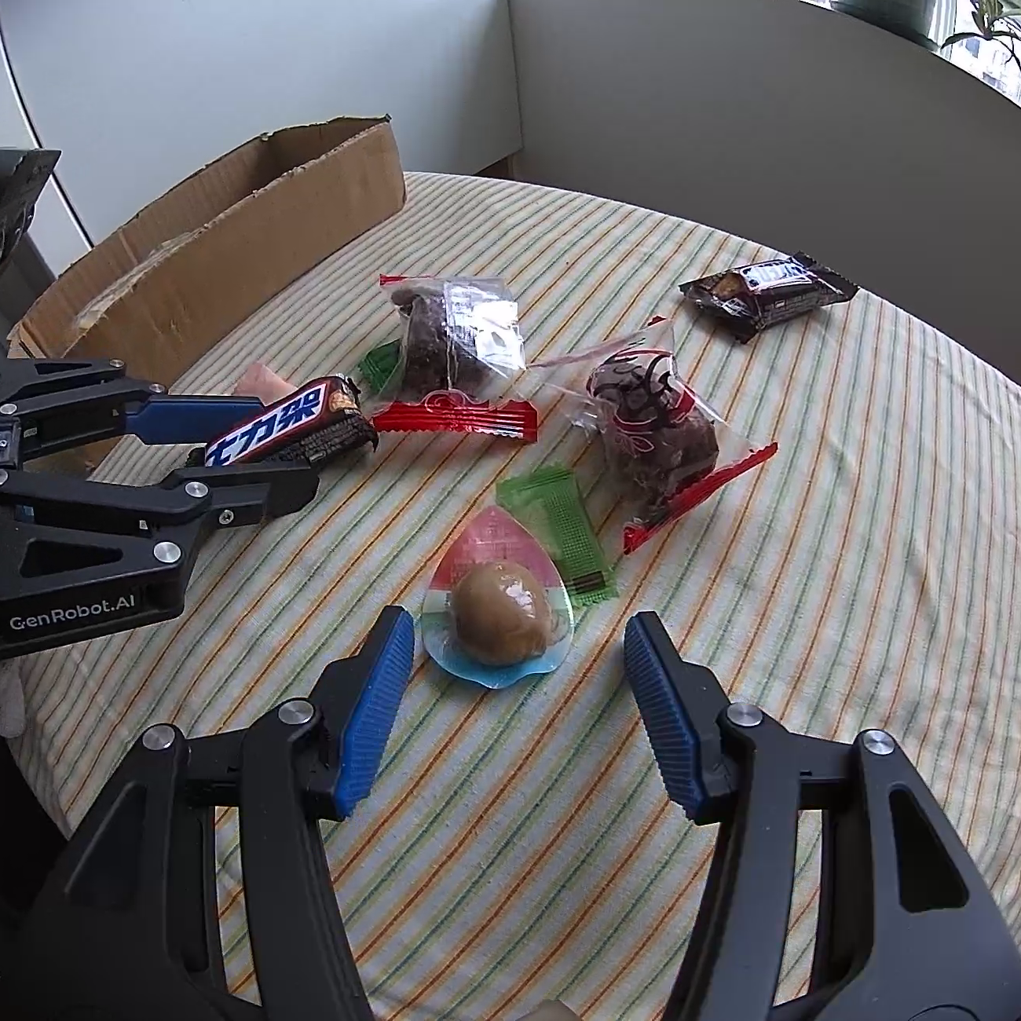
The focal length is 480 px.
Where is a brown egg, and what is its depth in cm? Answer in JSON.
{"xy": [501, 611], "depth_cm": 11.7}
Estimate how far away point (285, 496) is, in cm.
14.8
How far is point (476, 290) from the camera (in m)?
0.171
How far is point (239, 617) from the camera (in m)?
0.134
